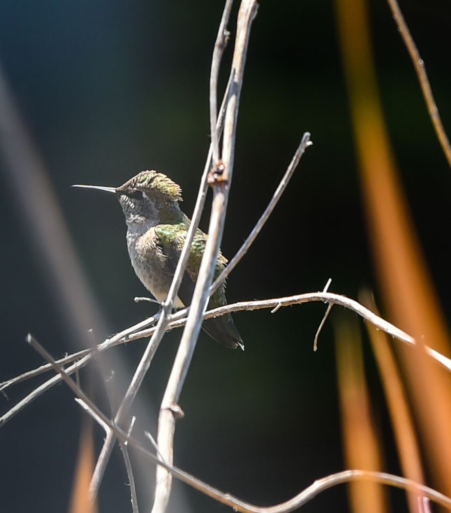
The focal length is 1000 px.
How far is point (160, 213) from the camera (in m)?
0.396
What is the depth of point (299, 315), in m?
0.409
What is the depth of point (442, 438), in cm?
16.7
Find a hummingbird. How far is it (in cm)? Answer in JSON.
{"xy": [167, 245], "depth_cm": 38.6}
